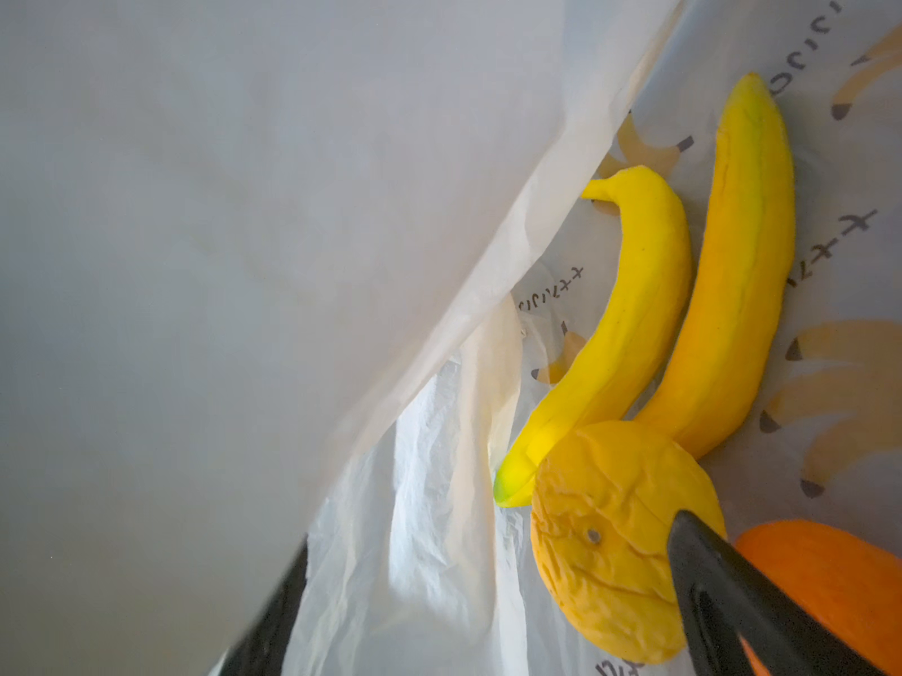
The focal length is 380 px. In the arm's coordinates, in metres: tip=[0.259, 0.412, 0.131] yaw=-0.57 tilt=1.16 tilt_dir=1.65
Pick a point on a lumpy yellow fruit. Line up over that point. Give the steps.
Lumpy yellow fruit: at (605, 545)
Where the gripper would land: (593, 532)
Offset right in the picture ≈ 0.002 m
Offset up in the picture ≈ -0.003 m
Picture right, in the arm's axes = (cos(yaw), sin(yaw)) = (cos(-0.57), sin(-0.57)) = (0.842, -0.540)
Picture up, in the arm's axes = (-sin(yaw), cos(yaw)) = (0.540, 0.842)
Move = offset right × picture right + offset up × picture up = 0.002 × (0.842, -0.540) + (-0.003) × (0.540, 0.842) = (0.000, -0.004) m
Target = tip + move = (0.259, 0.412) + (0.000, -0.004) = (0.259, 0.408) m
Distance to move = √(0.000² + (-0.004)²) = 0.004 m
Lined up before moving (within 0.02 m)? 0.004 < 0.02, so yes
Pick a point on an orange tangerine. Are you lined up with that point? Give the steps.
Orange tangerine: at (869, 590)
Where the gripper would land: (593, 532)
Offset right in the picture ≈ 0.051 m
Offset up in the picture ≈ -0.010 m
Picture right, in the arm's axes = (cos(yaw), sin(yaw)) = (cos(-0.57), sin(-0.57)) = (0.842, -0.540)
Picture up, in the arm's axes = (-sin(yaw), cos(yaw)) = (0.540, 0.842)
Move = offset right × picture right + offset up × picture up = 0.051 × (0.842, -0.540) + (-0.010) × (0.540, 0.842) = (0.038, -0.036) m
Target = tip + move = (0.259, 0.412) + (0.038, -0.036) = (0.297, 0.376) m
Distance to move = √(0.038² + (-0.036)²) = 0.052 m
Lined up (within 0.02 m)? 0.052 ≥ 0.02, so no
